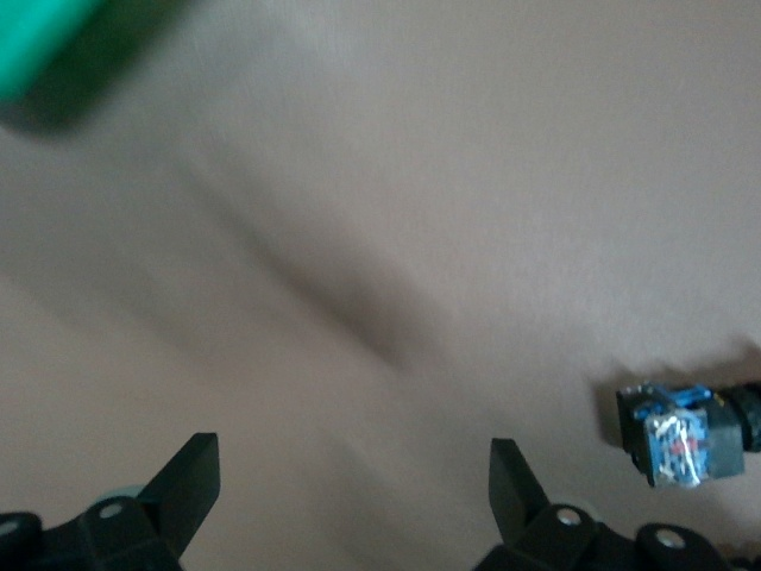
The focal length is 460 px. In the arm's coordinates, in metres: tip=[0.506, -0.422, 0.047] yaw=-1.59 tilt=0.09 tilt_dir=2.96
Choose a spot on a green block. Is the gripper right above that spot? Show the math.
Green block: at (38, 29)
Where the gripper would land: (363, 404)
Offset right in the image ~ -0.108 m
Offset up in the image ~ 0.154 m
Image right, in the arm's axes = (cos(yaw), sin(yaw)) = (cos(-1.59), sin(-1.59)) = (-0.019, -1.000)
Image up, in the arm's axes = (-sin(yaw), cos(yaw)) = (1.000, -0.019)
Move = offset right * image right + offset up * image up = -0.108 * (-0.019, -1.000) + 0.154 * (1.000, -0.019) = (0.156, 0.105) m
Target = tip + move = (0.506, -0.422) + (0.156, 0.105) = (0.662, -0.317) m
Length of the move = sqrt(0.156**2 + 0.105**2) = 0.188 m
Lined up (within 0.02 m)? 0.188 >= 0.02, so no
